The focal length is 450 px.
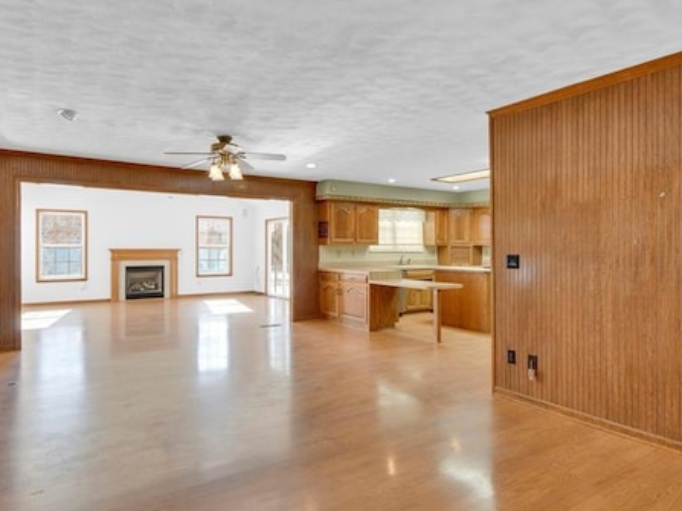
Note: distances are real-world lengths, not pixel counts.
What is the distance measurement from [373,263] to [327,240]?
1.28m

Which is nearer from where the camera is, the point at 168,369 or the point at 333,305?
the point at 168,369

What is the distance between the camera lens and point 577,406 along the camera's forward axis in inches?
137

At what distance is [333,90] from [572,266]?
221 cm

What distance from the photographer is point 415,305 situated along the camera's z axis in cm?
865

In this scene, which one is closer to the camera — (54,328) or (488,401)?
(488,401)

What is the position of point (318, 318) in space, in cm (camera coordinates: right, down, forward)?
(-42, 109, 794)

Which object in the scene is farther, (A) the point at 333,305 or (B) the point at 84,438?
(A) the point at 333,305

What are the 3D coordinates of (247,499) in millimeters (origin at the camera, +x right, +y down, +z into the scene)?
(-477, 1238, 2281)

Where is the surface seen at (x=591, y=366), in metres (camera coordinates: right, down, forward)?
(1.80, 0.81, 3.41)

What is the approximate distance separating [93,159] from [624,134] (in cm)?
572

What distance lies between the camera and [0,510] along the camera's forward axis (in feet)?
6.91

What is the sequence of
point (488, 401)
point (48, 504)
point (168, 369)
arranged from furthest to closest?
point (168, 369) → point (488, 401) → point (48, 504)

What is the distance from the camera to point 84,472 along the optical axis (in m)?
2.50

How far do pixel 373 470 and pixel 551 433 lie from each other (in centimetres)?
139

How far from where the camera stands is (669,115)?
298cm

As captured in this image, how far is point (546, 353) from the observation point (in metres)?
3.68

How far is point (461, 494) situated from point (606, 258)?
1972 mm

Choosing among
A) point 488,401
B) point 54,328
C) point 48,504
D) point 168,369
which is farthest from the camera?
point 54,328

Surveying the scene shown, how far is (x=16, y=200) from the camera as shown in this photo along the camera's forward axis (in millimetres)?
5260

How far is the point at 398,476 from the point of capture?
2551 millimetres

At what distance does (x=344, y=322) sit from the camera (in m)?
7.45

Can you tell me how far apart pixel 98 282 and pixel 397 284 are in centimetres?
703
